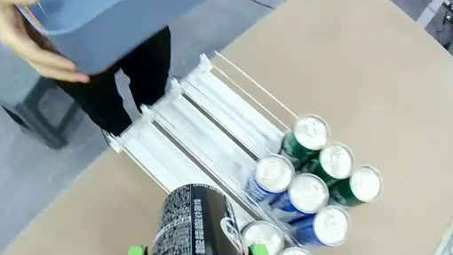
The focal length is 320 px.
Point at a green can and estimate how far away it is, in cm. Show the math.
Location: (308, 137)
Endpoints: (293, 128), (317, 152)
Apparent span = sqrt((317 - 293)^2 + (152 - 128)^2) = 34 px
Physical span: about 4.6 cm
Depth = focal length * physical span / apparent span = 320 * 4.6 / 34 = 43.3 cm
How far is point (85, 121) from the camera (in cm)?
156.5
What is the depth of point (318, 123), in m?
0.422
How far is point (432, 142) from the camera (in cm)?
55.8
